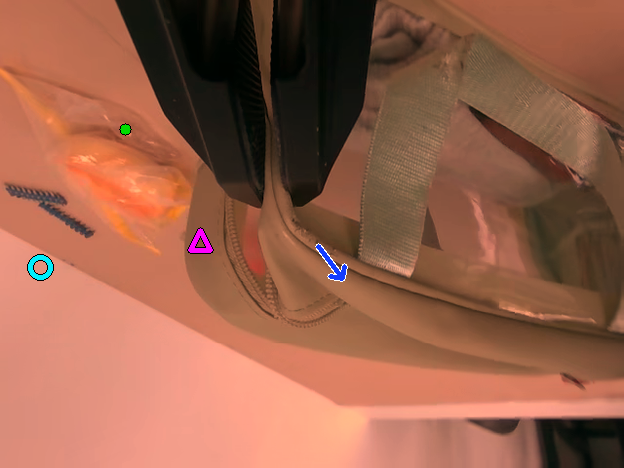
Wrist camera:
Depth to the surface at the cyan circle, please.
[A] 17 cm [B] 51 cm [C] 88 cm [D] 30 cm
B
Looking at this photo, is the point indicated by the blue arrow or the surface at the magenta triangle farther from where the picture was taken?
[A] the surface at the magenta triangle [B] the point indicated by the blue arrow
A
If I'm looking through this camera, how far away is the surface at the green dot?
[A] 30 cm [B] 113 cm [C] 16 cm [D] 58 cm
A
